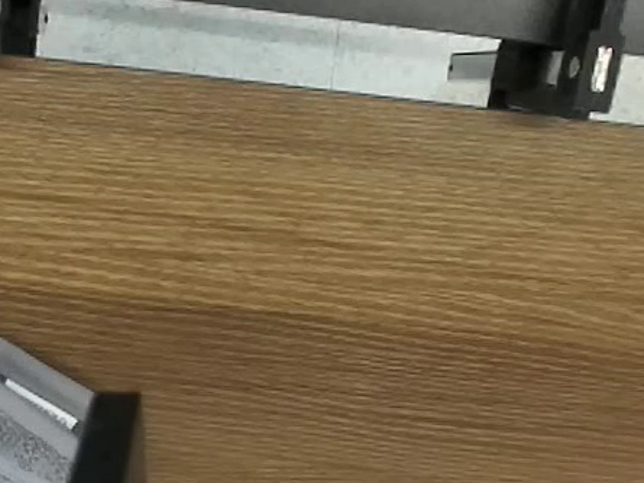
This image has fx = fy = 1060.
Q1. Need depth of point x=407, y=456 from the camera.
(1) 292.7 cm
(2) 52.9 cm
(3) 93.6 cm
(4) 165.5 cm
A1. (2) 52.9 cm

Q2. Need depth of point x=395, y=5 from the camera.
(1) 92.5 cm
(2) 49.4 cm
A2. (2) 49.4 cm

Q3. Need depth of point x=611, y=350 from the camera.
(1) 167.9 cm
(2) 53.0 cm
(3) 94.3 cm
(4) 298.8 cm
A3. (2) 53.0 cm

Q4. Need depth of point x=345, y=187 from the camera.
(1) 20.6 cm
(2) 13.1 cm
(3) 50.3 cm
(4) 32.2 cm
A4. (3) 50.3 cm

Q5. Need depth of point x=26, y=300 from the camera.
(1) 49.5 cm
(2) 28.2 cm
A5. (1) 49.5 cm

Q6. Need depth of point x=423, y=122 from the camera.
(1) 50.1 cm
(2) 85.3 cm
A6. (1) 50.1 cm

